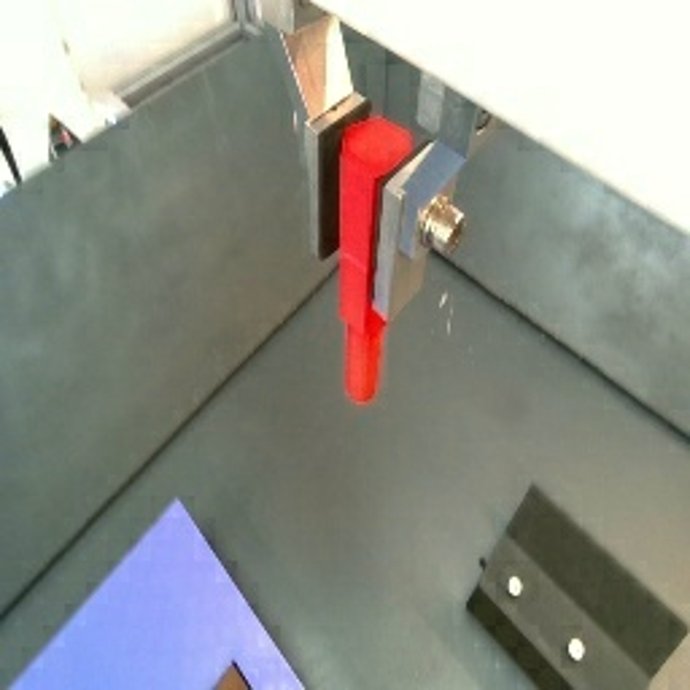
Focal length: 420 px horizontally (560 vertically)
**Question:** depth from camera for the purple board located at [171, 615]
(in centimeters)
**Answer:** 29

